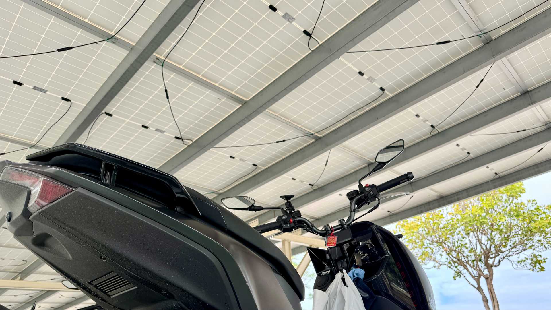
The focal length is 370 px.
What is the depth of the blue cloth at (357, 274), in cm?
190.2
